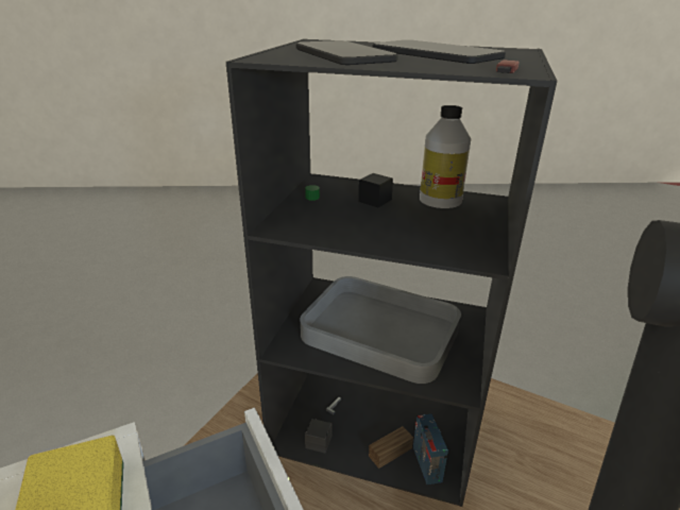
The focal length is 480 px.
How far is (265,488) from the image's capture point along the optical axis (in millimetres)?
483

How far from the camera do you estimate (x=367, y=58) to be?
529 mm

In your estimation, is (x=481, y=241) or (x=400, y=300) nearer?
(x=481, y=241)

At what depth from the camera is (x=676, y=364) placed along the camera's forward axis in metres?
0.35

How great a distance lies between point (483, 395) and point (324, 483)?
13.16 inches

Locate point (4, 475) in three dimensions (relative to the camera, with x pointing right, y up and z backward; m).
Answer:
(-0.312, -0.205, -0.448)

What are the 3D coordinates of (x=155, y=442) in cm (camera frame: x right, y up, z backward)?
(-64.9, -66.0, -169.8)

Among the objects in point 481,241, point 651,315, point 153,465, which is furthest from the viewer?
point 481,241

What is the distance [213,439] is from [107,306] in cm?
212.6

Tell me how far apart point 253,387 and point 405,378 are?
41.0 cm

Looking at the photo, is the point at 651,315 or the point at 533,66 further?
the point at 533,66

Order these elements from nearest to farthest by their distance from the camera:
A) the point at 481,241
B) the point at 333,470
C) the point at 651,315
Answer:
the point at 651,315 → the point at 481,241 → the point at 333,470

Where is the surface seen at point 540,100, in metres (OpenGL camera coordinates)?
(0.215, 0.166, -0.518)

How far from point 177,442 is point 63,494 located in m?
1.43

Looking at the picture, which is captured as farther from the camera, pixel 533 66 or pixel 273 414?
pixel 273 414

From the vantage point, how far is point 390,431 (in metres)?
0.90

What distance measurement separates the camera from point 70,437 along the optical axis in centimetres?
171.5

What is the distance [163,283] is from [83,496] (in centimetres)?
231.2

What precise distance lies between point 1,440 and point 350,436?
4.892 feet

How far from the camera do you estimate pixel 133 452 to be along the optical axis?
18.59 inches

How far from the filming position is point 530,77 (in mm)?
470

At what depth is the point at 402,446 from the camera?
847mm

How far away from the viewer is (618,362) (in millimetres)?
2072
